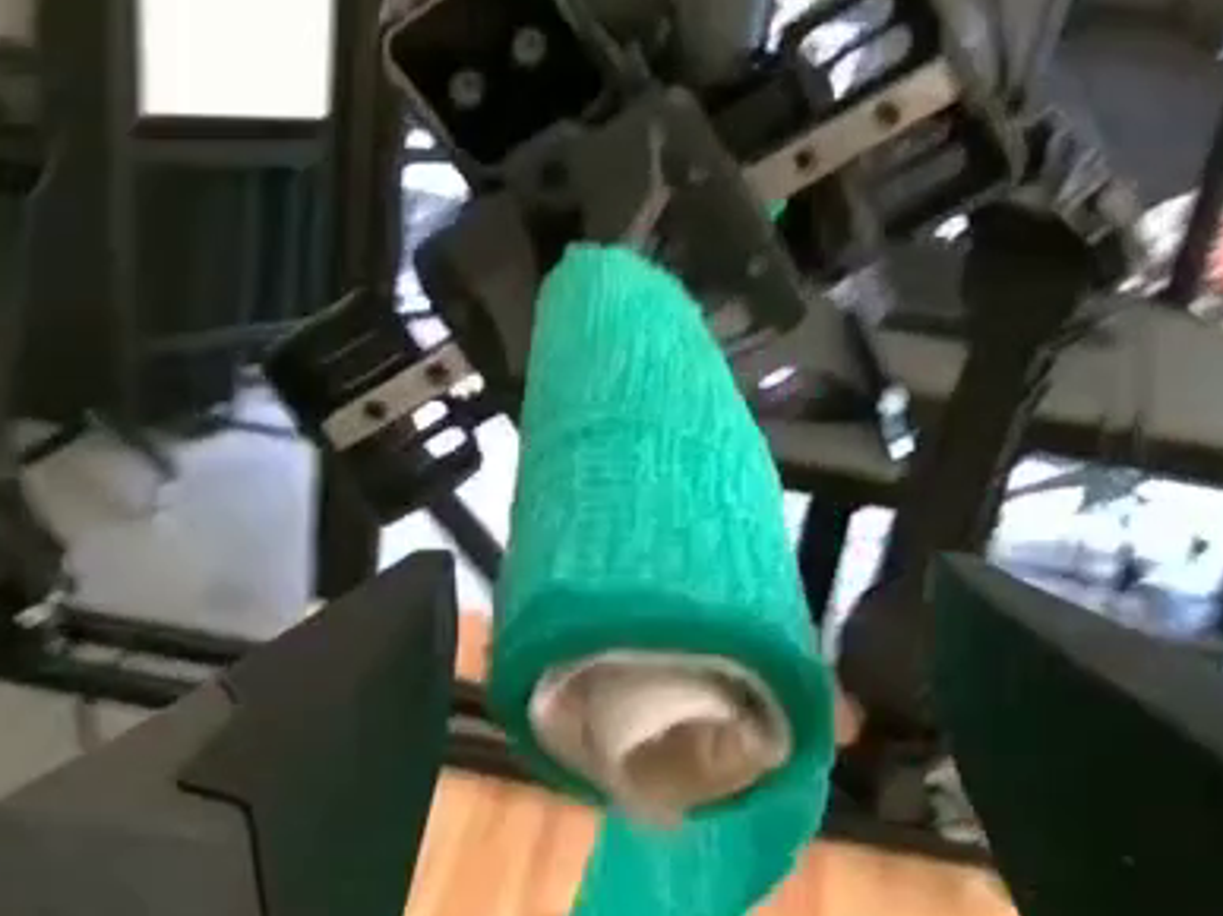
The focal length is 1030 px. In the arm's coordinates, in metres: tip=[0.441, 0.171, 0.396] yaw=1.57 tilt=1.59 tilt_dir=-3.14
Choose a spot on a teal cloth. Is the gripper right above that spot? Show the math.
Teal cloth: pixel (649, 560)
Where the gripper would land: (699, 589)
Offset right in the picture: about -0.007 m
Offset up in the picture: about -0.012 m, after correcting for the viewing angle (in raw pixels, the point is above the landing spot)
Picture right, in the arm's axes = (cos(yaw), sin(yaw)) = (cos(1.57), sin(1.57)) = (0.001, 1.000)
Picture up, in the arm's axes = (-sin(yaw), cos(yaw)) = (-1.000, 0.001)
Move = offset right * picture right + offset up * picture up = -0.007 * (0.001, 1.000) + (-0.012) * (-1.000, 0.001) = (0.012, -0.007) m
Target = tip + move = (0.441, 0.171) + (0.012, -0.007) = (0.453, 0.164) m
Distance to move = sqrt(0.012^2 + (-0.007)^2) = 0.014 m
Lined up (within 0.02 m)? 0.014 < 0.02, so yes
